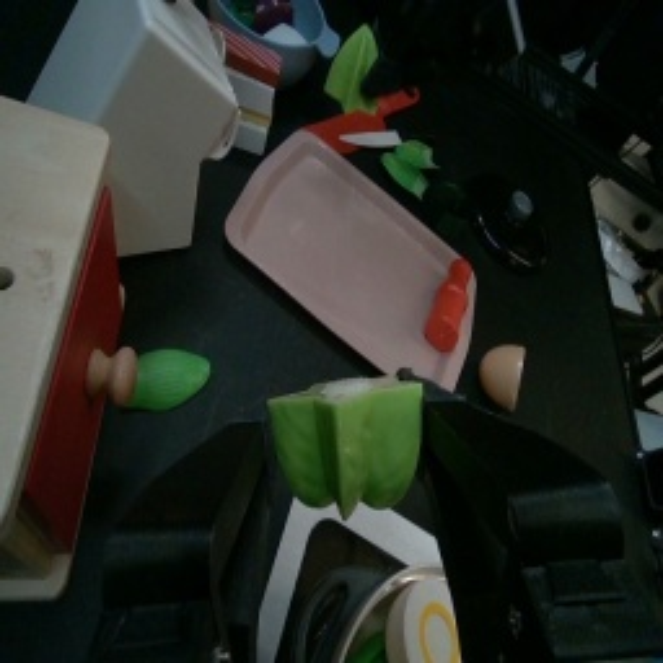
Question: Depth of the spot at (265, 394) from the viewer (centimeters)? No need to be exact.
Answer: 27

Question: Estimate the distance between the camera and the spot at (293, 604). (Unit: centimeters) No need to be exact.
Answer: 22

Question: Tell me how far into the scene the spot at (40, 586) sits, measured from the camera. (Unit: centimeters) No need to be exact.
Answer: 18

